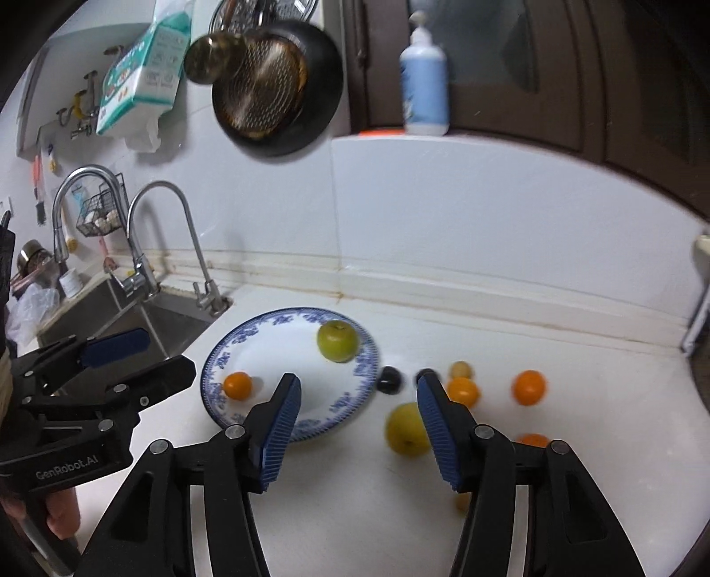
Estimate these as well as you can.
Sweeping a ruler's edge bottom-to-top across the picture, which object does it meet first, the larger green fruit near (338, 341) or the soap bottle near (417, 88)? the larger green fruit
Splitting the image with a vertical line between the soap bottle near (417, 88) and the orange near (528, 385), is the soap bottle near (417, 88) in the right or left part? left
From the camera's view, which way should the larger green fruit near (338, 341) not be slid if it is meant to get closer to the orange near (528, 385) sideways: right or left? left
